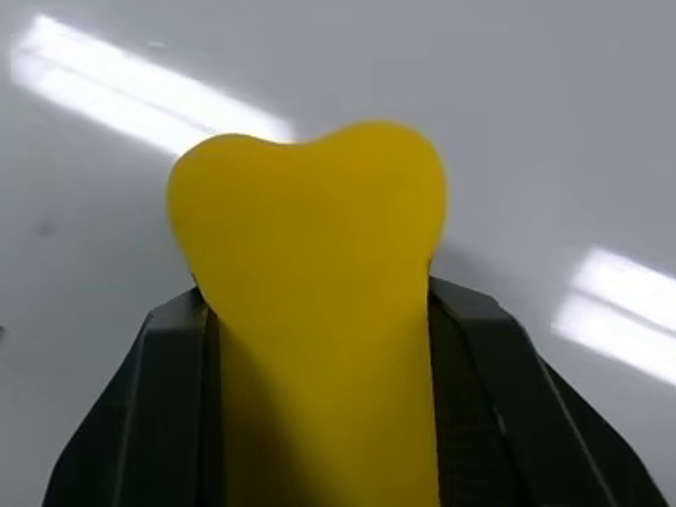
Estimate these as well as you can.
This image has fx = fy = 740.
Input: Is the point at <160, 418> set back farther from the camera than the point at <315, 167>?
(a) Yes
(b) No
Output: b
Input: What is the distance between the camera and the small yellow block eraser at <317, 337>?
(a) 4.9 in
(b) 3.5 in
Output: b
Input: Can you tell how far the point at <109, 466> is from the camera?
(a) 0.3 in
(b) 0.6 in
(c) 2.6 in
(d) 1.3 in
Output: c
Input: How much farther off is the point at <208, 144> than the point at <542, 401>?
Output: 0.8 in.
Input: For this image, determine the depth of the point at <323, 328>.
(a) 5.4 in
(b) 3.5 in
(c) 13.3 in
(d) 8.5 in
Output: b
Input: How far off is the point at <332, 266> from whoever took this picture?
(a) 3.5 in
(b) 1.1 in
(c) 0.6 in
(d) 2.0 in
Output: a
